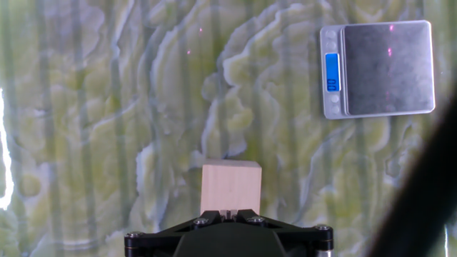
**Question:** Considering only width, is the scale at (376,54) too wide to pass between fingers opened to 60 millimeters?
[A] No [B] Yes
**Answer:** B

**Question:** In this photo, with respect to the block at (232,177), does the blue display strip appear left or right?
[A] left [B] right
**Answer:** B

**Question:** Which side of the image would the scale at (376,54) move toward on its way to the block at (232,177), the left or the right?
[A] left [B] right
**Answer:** A

